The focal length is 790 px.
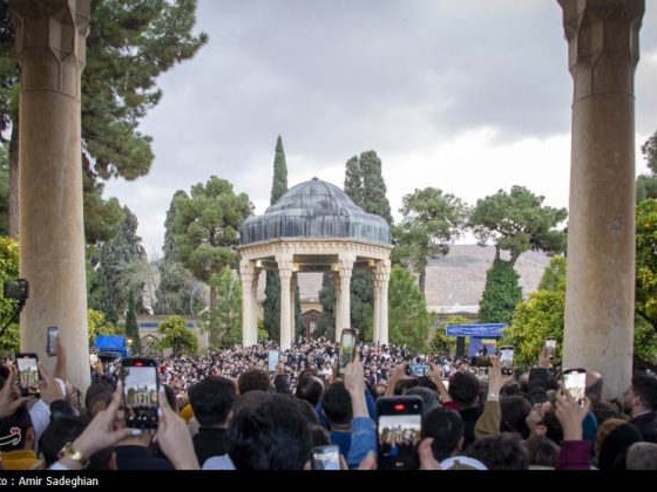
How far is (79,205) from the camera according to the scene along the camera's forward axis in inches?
428

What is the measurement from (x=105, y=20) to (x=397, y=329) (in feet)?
124

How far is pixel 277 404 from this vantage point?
377cm

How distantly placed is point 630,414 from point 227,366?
23885mm

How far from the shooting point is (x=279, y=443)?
358 centimetres

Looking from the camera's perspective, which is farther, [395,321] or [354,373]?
[395,321]

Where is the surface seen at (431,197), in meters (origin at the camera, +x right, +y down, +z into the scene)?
(8.74, -4.14, 67.64)

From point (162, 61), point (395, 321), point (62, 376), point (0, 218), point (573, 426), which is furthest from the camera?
point (395, 321)

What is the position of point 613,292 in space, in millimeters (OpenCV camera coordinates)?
(3719, 606, 10406)

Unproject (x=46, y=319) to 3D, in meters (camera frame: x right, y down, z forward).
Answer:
(-3.73, 0.97, 10.45)

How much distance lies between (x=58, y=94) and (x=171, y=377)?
16235 millimetres

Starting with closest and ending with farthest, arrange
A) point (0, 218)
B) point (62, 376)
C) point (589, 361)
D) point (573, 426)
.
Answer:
1. point (573, 426)
2. point (62, 376)
3. point (589, 361)
4. point (0, 218)

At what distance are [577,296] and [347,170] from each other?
53985mm

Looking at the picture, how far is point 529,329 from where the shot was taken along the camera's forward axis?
3417 cm

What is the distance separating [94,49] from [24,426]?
19.7m

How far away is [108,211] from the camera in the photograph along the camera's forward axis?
96.6 ft

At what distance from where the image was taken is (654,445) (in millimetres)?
4676

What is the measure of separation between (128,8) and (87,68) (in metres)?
3.08

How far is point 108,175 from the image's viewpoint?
91.6ft

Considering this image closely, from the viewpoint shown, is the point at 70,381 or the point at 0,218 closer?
the point at 70,381

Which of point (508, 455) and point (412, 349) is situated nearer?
point (508, 455)

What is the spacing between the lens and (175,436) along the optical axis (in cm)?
344

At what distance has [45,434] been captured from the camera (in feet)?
14.9
